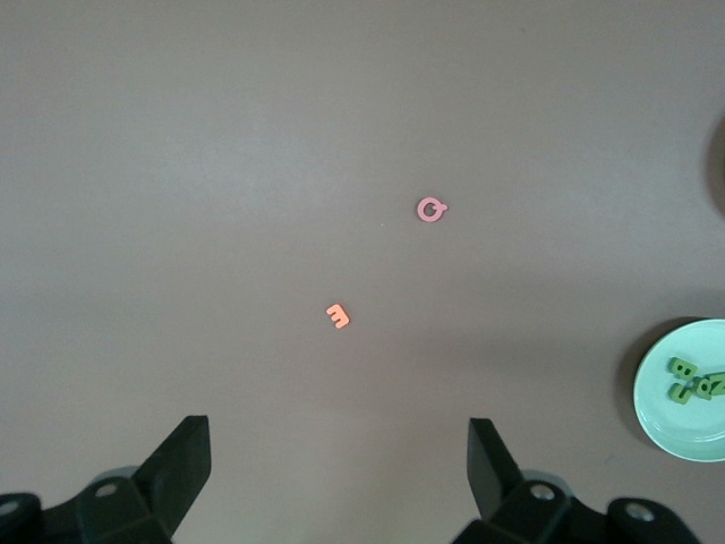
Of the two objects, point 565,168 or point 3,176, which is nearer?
point 565,168

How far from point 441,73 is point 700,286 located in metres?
0.450

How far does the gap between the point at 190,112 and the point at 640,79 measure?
0.595 meters

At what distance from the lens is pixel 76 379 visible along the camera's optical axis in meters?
0.666

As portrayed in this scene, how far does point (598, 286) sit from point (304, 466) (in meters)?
0.497

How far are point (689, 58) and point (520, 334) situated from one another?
0.410 m

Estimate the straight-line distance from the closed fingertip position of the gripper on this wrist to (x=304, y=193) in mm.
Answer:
482

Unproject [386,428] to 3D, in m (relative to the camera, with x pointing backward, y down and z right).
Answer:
(-0.643, 0.223, 0.030)

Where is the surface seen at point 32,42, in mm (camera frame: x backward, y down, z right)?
(-602, -323, -460)

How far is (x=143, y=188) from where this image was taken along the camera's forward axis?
2.031 ft

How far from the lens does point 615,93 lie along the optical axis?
0.562 m

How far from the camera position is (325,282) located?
0.620 metres

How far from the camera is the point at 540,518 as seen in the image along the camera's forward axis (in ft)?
0.312

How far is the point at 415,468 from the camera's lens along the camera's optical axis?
64.8cm

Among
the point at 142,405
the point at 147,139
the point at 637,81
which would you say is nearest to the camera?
the point at 637,81

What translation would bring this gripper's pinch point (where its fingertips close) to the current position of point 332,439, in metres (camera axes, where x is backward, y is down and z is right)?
(-0.487, 0.179, -0.040)

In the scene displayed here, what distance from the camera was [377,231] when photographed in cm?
60.6

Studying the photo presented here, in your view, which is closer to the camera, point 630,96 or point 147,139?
point 630,96

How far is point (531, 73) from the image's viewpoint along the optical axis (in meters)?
0.565

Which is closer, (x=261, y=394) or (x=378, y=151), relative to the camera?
(x=378, y=151)

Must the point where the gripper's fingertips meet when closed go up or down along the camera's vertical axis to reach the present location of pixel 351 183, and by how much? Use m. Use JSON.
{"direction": "up", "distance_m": 0.190}

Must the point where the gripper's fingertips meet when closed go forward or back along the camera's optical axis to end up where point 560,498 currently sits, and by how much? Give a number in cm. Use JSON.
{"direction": "back", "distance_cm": 6.2}

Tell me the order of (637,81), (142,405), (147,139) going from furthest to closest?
(142,405), (147,139), (637,81)

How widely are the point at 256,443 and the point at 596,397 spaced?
1.638 feet

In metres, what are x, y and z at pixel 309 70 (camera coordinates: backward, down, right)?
(-0.583, -0.275, -0.075)

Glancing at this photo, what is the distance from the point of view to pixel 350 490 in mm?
660

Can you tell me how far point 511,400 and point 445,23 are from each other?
1.702ft
